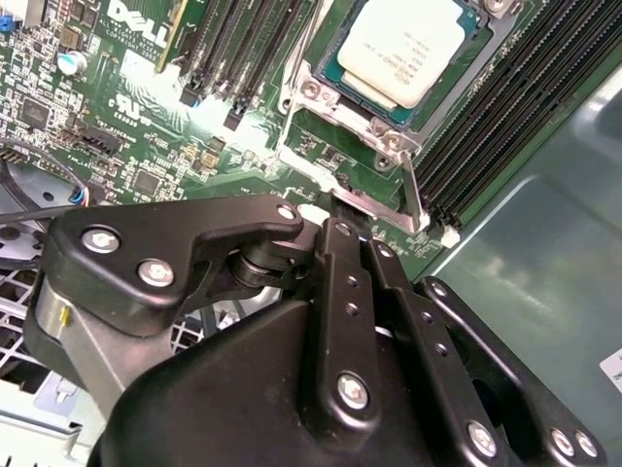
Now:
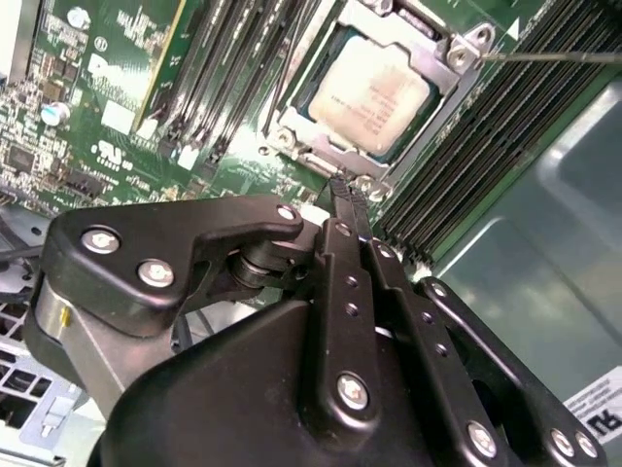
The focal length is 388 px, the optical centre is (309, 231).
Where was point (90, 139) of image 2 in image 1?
[108, 92]
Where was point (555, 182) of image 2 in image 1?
[593, 136]
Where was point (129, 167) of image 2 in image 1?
[148, 123]
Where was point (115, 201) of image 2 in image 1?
[131, 161]
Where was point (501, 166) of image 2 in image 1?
[535, 122]
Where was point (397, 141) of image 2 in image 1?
[428, 93]
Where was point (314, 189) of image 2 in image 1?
[339, 147]
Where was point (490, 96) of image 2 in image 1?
[526, 44]
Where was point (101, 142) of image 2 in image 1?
[119, 96]
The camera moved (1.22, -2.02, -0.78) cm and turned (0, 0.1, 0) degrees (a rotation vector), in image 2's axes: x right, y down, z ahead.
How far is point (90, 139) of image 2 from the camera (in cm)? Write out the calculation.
Same point in image 1: (108, 92)
Lens distortion: small
Without the rotation = (108, 92) rotated by (0, -0.1, 0) degrees = (107, 92)
Parallax in y = 92 - 139 = -47 px
Pixels from centre = 92 - 231 = -139 px
Depth = (focal length * move down - pixels from centre * move ahead) / parallax = (388 * (-2.02) - (-139) * (-0.78)) / (-47) = (-783.76 - 108.42) / (-47) = -892.18 / (-47) = 19.0 cm
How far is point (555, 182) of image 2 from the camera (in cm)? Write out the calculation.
Same point in image 1: (593, 136)
Lens distortion: small
Without the rotation = (593, 136) rotated by (0, -0.1, 0) degrees = (592, 136)
Parallax in y = 136 - 182 = -46 px
Pixels from centre = 136 - 231 = -95 px
Depth = (focal length * move down - pixels from centre * move ahead) / parallax = (388 * (-2.02) - (-95) * (-0.78)) / (-46) = (-783.76 - 74.1) / (-46) = -857.86 / (-46) = 18.6 cm
